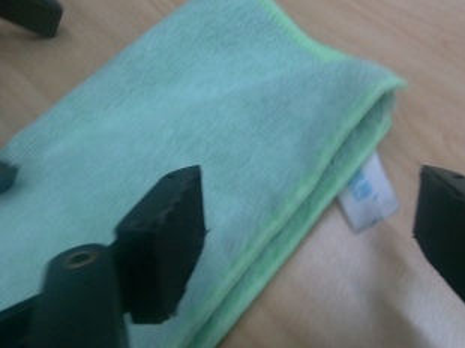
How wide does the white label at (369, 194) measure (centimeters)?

Around 2.3 centimeters

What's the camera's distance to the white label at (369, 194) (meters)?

Around 0.131 meters

